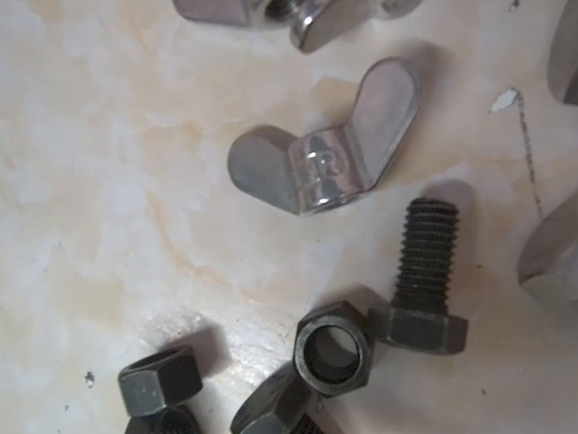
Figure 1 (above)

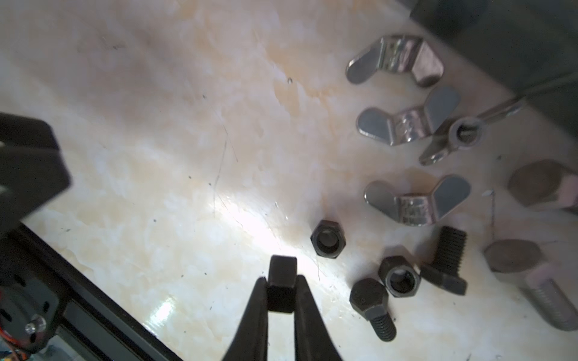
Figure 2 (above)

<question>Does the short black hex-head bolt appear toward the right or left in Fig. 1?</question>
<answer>Right.</answer>
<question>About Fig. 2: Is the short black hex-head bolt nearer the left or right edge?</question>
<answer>Right.</answer>
